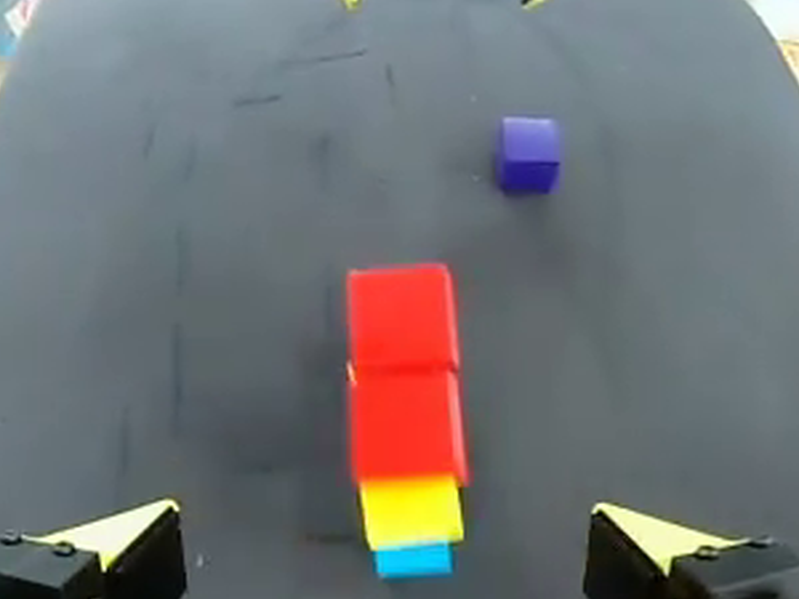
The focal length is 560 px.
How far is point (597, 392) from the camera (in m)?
0.27
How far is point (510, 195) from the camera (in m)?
0.31
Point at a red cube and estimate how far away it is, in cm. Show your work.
Position in the image: (400, 315)
Edge pixels: (351, 322), (454, 317)
Span in pixels = √((454 − 351)² + (322 − 317)²) = 103 px
Real span ≈ 3.0 cm
Distance = focal length × real span / span in pixels = 560 × 3.0 / 103 = 16.3 cm
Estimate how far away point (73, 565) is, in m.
0.07
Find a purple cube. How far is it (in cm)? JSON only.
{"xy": [526, 161], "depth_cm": 28.6}
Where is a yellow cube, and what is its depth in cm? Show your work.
Position in the image: (406, 509)
Edge pixels: (364, 514), (460, 509)
Span in pixels = √((460 − 364)² + (514 − 509)²) = 96 px
Real span ≈ 3.0 cm
Distance = focal length × real span / span in pixels = 560 × 3.0 / 96 = 17.5 cm
